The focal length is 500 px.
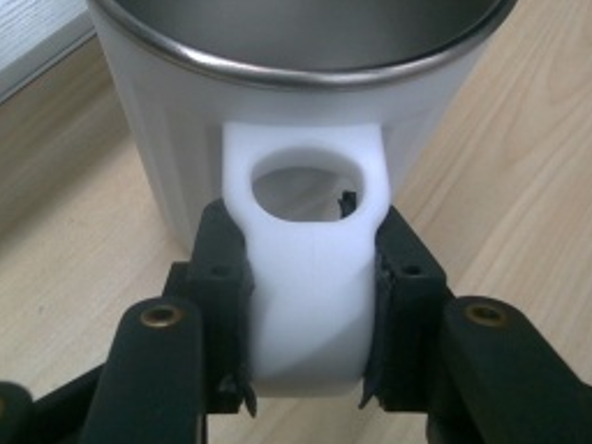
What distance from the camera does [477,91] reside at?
22.0 cm

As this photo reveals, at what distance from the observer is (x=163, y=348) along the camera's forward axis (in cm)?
6.2

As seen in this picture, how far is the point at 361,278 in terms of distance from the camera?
81 mm

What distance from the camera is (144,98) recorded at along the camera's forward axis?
0.090 m

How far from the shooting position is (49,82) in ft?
0.629

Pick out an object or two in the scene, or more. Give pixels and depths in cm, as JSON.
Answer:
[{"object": "flat white handle", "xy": [311, 260], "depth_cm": 8.0}]

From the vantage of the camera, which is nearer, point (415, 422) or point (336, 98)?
point (336, 98)

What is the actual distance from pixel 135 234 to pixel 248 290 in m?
0.104

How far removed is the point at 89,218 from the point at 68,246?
1.2cm

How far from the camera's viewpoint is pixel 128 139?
0.185 meters

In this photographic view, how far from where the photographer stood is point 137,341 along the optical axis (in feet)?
0.208

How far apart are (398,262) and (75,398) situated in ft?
0.166

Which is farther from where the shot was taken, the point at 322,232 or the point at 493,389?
the point at 322,232

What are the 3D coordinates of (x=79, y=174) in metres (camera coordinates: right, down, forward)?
(-0.079, -0.017, 0.176)

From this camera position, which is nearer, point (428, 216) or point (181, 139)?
point (181, 139)

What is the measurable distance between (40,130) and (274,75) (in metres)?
0.141

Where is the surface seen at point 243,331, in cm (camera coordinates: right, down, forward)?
(-0.8, 1.7, 7.7)

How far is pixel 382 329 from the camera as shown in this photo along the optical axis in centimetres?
7.8
